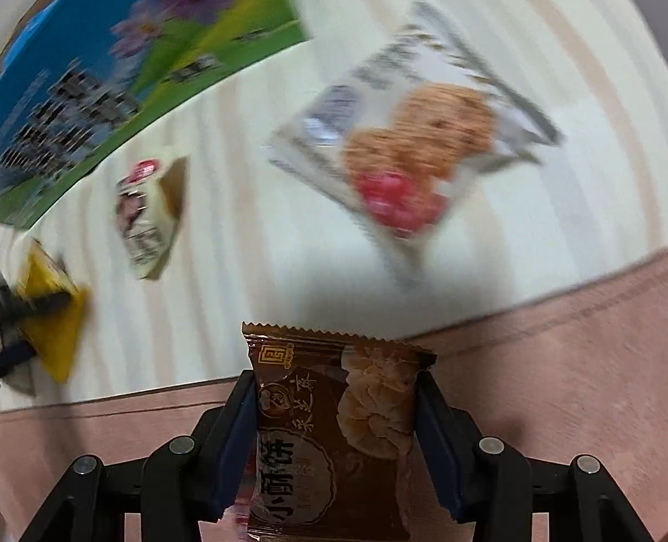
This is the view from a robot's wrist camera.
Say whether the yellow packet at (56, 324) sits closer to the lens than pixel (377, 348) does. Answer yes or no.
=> no
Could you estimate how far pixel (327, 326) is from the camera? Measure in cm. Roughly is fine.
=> 14 centimetres
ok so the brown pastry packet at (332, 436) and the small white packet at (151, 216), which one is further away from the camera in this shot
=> the small white packet
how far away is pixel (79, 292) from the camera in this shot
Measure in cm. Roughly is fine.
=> 20 centimetres
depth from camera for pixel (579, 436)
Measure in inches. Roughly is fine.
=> 4 inches
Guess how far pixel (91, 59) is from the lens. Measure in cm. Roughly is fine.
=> 13 centimetres
